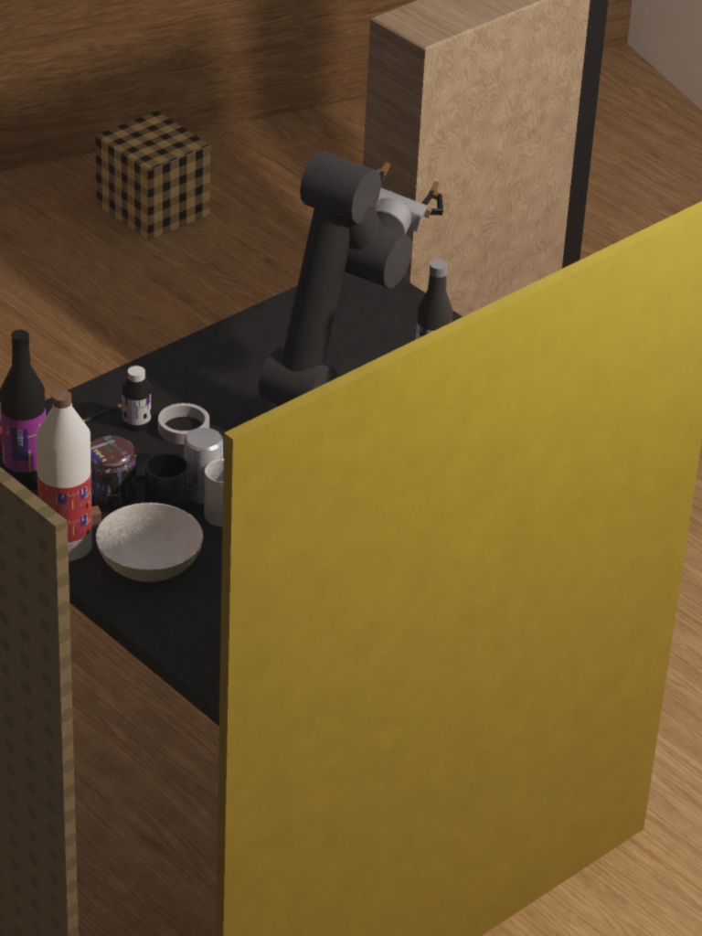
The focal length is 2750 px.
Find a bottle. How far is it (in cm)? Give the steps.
Position in the image: (136, 400)
Edge pixels: (122, 398), (150, 398)
Apparent size = 150 - 122 = 28 px
Actual size: about 4.8 cm
Depth = focal length * actual size / apparent size = 2750 * 4.8 / 28 = 471.4 cm
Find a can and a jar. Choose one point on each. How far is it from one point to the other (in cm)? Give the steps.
Can: at (199, 457), depth: about 467.6 cm
Jar: at (112, 472), depth: about 467.2 cm
Gap across the image: about 14.9 cm
Depth gap = 467.6 - 467.2 = 0.4 cm
Straight-line distance = sqrt(gap across the image^2 + depth gap^2) = sqrt(14.9^2 + 0.4^2) = 14.9 cm
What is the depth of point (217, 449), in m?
4.678
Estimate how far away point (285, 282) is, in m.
6.947
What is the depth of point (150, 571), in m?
4.504
